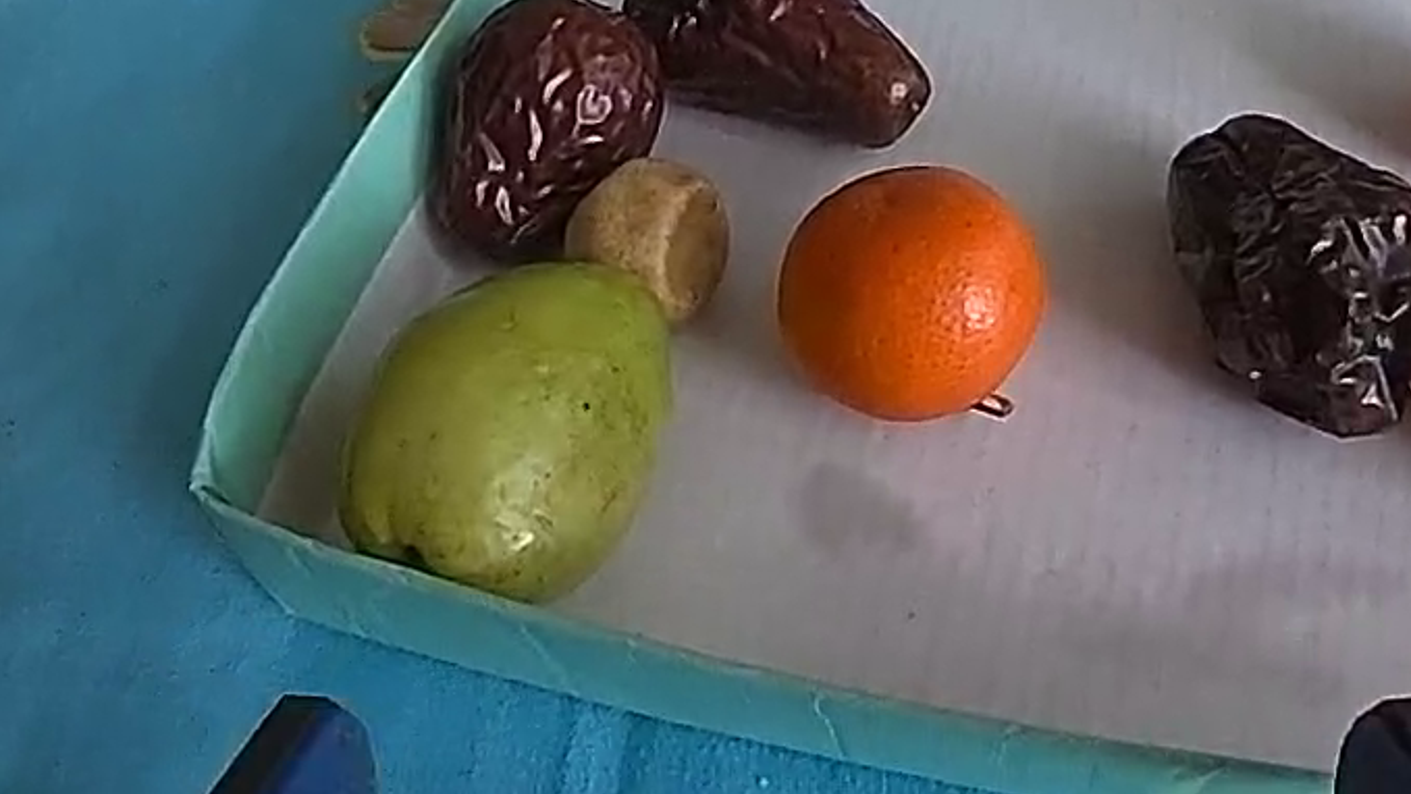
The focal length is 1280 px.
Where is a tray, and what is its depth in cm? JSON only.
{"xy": [1146, 597], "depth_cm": 16.3}
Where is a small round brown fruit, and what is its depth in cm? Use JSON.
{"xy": [649, 221], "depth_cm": 18.0}
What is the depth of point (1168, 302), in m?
0.192
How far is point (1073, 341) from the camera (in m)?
0.188
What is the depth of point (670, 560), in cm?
17.0
